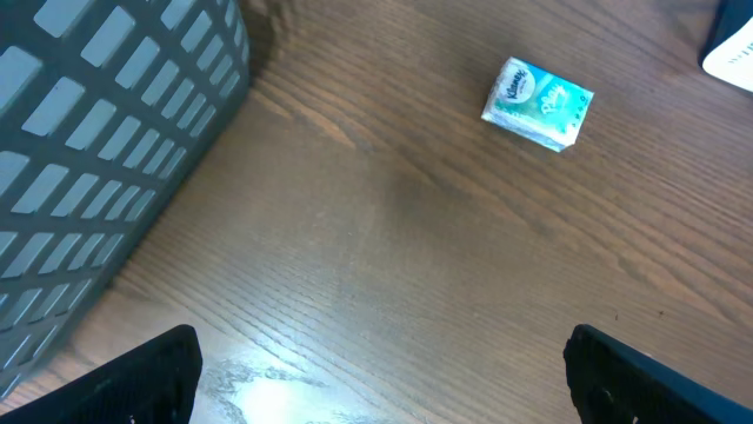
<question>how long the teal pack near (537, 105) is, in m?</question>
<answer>Around 0.076 m, longest side.</answer>
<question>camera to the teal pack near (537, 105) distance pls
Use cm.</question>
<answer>About 30.6 cm.</answer>
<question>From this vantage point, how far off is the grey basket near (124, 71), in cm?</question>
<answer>The grey basket near (124, 71) sits about 17.7 cm away.</answer>
